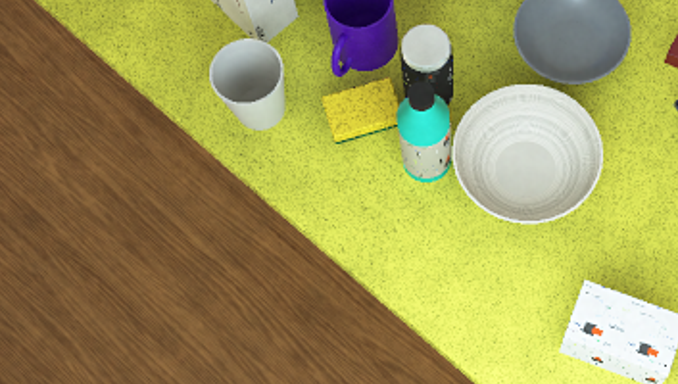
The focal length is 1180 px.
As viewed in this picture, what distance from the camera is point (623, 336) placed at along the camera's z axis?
127.7cm

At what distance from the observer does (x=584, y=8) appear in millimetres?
1497

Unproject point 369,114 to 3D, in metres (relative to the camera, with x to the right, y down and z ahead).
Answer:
(0.038, -0.096, 1.458)

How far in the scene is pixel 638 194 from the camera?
4.631 feet

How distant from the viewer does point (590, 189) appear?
135.9cm

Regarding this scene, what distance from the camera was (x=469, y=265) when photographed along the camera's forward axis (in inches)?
55.23

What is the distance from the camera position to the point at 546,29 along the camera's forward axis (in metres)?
1.498

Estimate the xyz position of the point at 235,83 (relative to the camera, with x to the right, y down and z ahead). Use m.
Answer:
(-0.127, -0.135, 1.478)

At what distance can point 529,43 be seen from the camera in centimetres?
148.4

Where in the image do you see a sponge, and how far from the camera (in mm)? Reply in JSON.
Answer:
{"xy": [362, 110], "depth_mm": 1461}

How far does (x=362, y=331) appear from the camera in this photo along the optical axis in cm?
214.5
